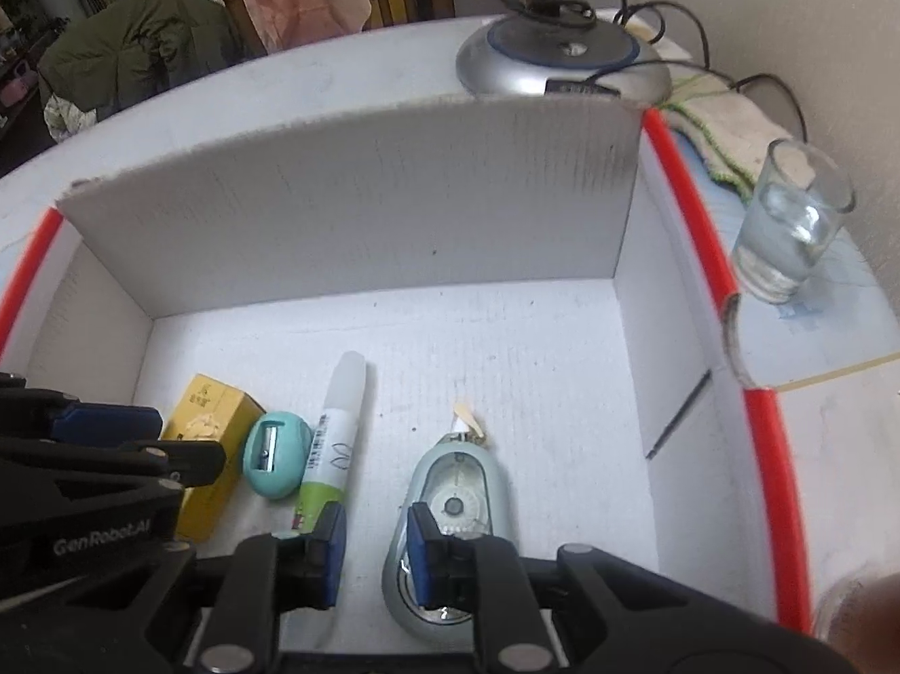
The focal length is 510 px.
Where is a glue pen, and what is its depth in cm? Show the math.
Location: (339, 428)
Edge pixels: (312, 438), (353, 448)
Apparent span = sqrt((353 - 312)^2 + (448 - 438)^2) = 42 px
Actual span ≈ 1.9 cm
Depth = focal length * actual span / apparent span = 510 * 1.9 / 42 = 23.1 cm
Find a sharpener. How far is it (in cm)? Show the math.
Location: (274, 456)
Edge pixels: (264, 497), (285, 411)
Apparent span = sqrt((285 - 264)^2 + (497 - 411)^2) = 89 px
Actual span ≈ 4.0 cm
Depth = focal length * actual span / apparent span = 510 * 4.0 / 89 = 22.9 cm
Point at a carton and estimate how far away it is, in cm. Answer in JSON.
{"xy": [206, 422], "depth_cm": 22.1}
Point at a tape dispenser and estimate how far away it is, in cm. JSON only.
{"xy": [451, 510], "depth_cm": 19.8}
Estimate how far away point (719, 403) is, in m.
0.124
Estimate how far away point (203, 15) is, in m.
0.835
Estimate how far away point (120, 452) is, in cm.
13.7
